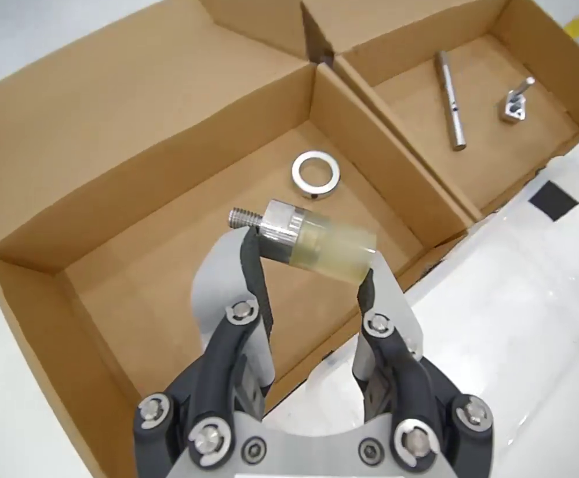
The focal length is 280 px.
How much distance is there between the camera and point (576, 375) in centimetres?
24.3

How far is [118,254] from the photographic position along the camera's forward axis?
0.858ft

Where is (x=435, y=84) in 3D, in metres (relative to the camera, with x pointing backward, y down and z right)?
(-0.354, -0.203, 0.191)

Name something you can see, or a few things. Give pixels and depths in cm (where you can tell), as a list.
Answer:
- metal ring (315, 173)
- small metal bracket (513, 107): 33.0 cm
- metal threaded stud (303, 236): 12.2 cm
- metal rod (450, 100): 33.3 cm

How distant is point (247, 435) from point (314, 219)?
0.087 meters

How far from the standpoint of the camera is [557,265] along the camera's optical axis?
0.281 metres

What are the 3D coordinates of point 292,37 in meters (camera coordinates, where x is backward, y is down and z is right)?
(-0.266, -0.189, 0.003)

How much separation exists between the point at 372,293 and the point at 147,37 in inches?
16.36

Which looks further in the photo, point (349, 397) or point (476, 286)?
point (476, 286)

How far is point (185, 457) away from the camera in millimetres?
57

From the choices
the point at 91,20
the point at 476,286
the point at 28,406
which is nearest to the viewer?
the point at 28,406

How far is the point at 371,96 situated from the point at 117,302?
0.296 meters

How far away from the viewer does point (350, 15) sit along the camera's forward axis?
1.074 feet

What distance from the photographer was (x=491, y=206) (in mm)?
284

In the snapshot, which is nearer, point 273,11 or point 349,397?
point 349,397

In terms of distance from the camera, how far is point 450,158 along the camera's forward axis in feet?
1.041

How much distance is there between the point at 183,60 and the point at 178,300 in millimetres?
263

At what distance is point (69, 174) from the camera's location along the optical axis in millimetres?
225
